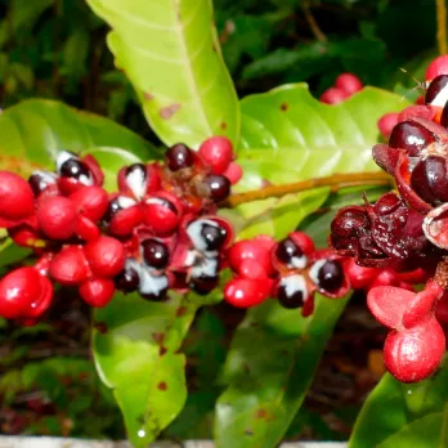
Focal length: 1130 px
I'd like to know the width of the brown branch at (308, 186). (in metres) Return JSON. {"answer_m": 0.002}
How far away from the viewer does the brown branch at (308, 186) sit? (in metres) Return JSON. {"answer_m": 0.243}
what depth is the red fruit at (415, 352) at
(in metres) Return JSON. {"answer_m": 0.168}
